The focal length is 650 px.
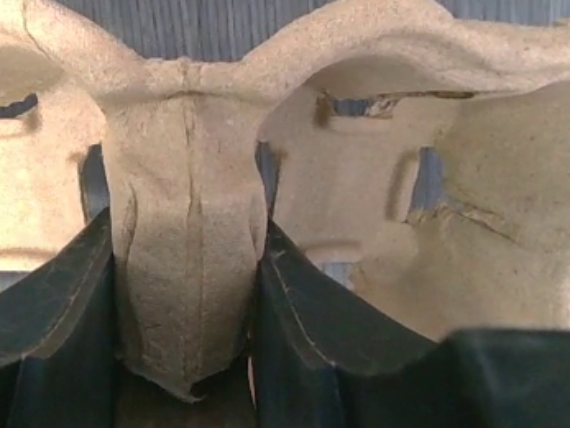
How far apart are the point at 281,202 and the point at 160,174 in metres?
0.062

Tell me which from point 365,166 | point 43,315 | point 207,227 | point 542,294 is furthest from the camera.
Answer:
point 365,166

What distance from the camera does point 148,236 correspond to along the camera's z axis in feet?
0.358

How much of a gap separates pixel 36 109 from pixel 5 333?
0.080 metres

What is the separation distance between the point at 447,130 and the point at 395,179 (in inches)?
0.72

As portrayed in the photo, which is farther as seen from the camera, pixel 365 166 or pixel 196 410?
pixel 365 166

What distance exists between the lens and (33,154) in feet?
0.477

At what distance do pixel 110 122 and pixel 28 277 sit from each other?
2.9cm

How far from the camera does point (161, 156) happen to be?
10.4cm

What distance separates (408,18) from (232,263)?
0.051 metres

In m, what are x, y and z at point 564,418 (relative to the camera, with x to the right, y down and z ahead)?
(0.014, 0.010, 0.035)

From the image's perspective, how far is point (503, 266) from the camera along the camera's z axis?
0.502ft

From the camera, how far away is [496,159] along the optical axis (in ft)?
0.499

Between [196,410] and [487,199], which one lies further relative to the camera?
[487,199]

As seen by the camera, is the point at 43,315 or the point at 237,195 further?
the point at 237,195

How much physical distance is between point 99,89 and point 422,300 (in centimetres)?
10.5

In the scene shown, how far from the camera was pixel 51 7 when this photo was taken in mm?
93

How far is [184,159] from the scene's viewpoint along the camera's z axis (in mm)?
104

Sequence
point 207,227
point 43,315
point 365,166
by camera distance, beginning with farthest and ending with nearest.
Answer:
point 365,166 > point 207,227 > point 43,315

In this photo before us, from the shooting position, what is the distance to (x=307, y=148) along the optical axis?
0.523 ft

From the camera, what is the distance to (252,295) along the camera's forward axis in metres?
0.114

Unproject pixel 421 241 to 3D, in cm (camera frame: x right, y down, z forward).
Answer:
(3.5, 0.7, 17.4)

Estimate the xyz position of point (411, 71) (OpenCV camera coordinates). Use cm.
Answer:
(2.3, -2.6, 12.0)
